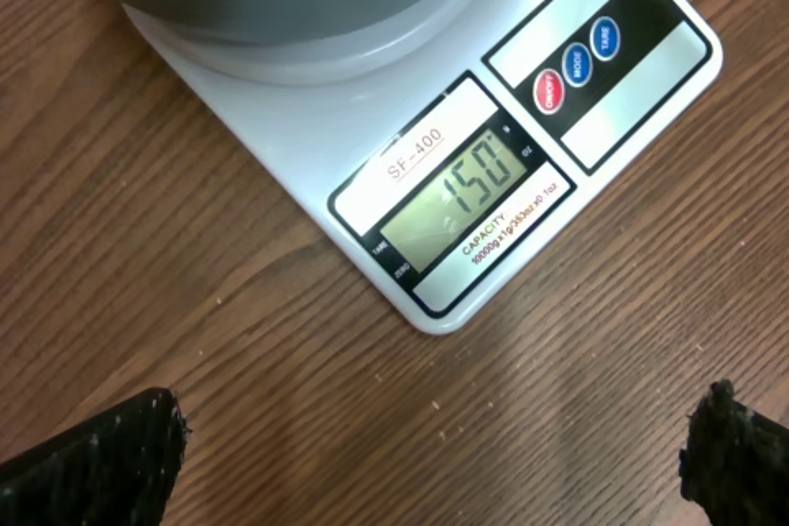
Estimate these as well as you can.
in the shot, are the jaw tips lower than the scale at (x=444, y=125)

Yes.

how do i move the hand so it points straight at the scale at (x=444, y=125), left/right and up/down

I'd say 0.001 m right and 0.025 m up.

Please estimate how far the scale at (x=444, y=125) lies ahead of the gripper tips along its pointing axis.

0.107 m along the approach axis.

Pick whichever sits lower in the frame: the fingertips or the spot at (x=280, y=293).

In the frame, the fingertips appear lower than the spot at (x=280, y=293).

